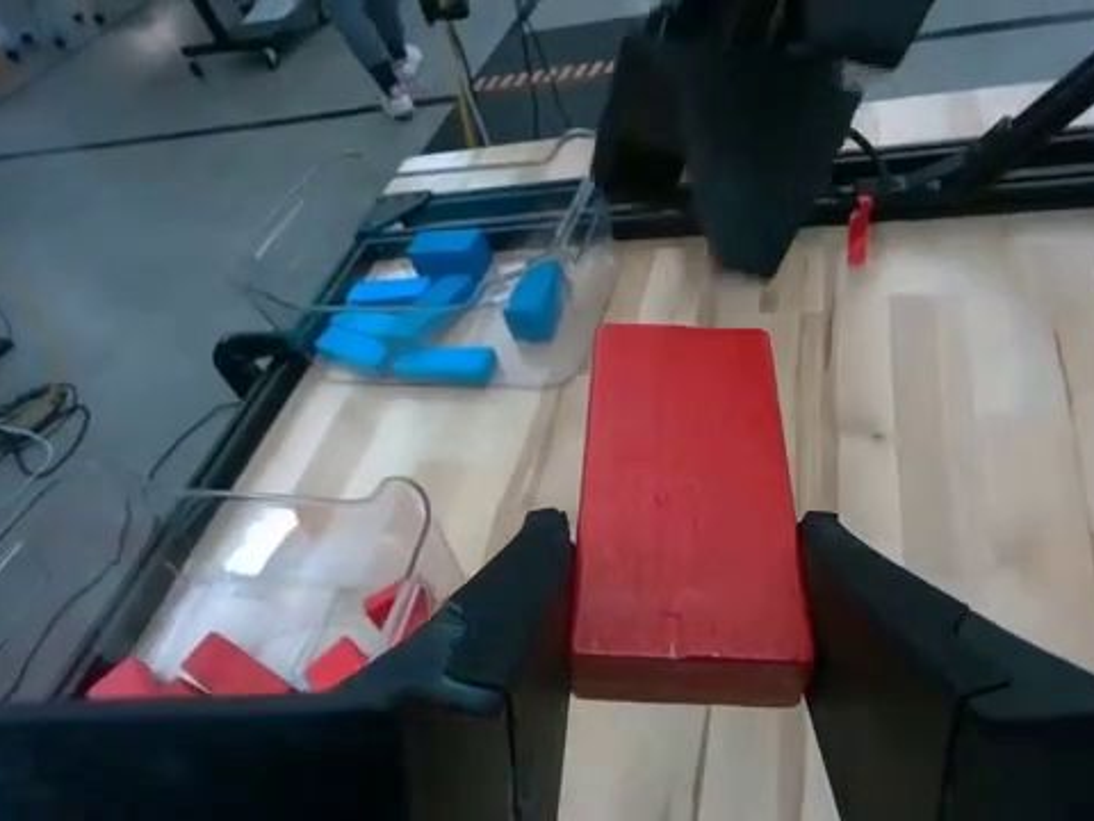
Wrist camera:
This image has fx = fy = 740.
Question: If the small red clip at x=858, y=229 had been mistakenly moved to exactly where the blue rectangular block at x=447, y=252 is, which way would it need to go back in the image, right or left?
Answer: Right

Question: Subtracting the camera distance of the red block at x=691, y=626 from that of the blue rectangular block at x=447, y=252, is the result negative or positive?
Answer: Positive

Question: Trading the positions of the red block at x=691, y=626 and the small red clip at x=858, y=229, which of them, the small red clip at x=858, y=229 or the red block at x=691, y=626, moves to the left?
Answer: The small red clip

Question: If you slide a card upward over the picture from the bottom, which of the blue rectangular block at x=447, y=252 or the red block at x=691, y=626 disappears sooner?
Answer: The red block

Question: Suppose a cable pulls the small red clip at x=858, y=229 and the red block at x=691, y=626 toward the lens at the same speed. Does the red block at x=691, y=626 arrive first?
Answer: Yes

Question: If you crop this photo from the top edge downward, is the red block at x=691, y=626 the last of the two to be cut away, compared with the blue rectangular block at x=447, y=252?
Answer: Yes

